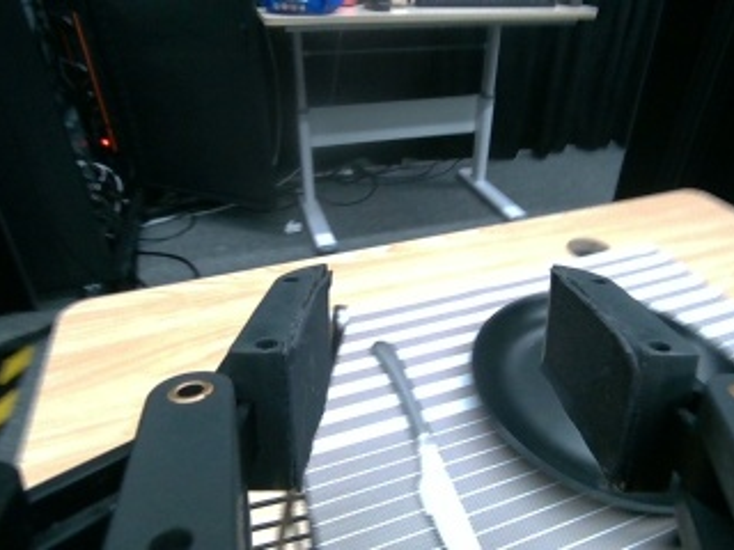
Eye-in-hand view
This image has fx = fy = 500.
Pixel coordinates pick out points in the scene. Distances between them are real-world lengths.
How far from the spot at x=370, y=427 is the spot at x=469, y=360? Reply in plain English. The real-world distance between the spot at x=469, y=360 and the spot at x=370, y=427 is approximately 0.11 metres.
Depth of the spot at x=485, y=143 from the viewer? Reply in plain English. Looking through the camera, the spot at x=485, y=143 is about 2.01 metres away.
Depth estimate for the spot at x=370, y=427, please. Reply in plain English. The spot at x=370, y=427 has a depth from the camera of 0.37 metres.
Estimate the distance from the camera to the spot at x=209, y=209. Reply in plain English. The range from the camera to the spot at x=209, y=209 is 1.96 metres.
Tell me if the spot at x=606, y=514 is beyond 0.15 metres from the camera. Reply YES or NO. YES
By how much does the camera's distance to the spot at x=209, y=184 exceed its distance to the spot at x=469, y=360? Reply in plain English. Measured from the camera, the spot at x=209, y=184 sits behind the spot at x=469, y=360 by 1.37 metres.
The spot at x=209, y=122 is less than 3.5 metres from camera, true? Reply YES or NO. YES
